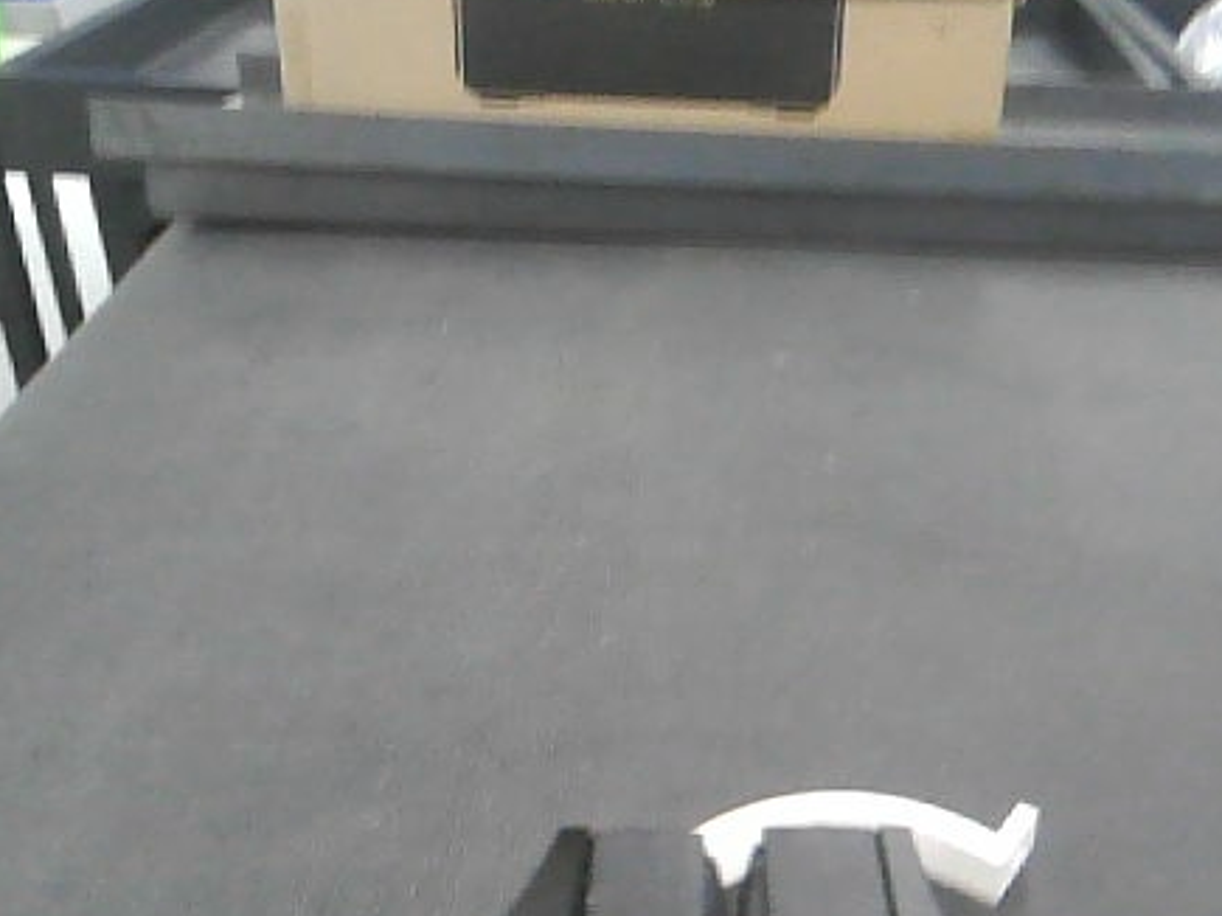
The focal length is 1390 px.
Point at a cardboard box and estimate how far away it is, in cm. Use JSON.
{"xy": [768, 23], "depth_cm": 88.5}
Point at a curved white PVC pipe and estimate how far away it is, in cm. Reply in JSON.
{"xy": [967, 855], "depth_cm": 45.6}
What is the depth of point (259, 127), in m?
0.897
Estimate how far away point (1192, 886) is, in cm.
47.0
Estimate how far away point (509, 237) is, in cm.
94.1
